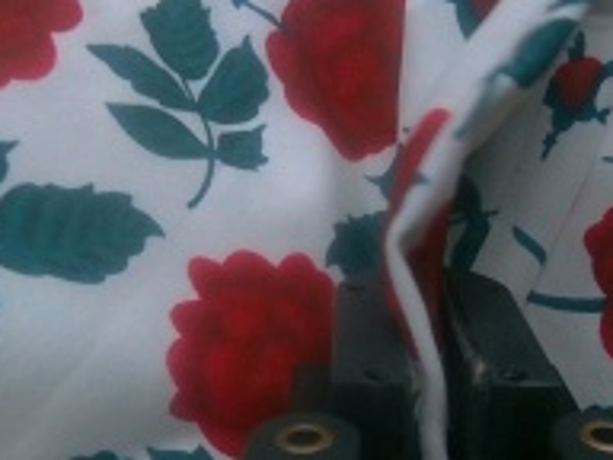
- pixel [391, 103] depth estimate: 0.139 m
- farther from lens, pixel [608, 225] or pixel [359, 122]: pixel [359, 122]
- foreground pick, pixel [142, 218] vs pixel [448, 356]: pixel [448, 356]
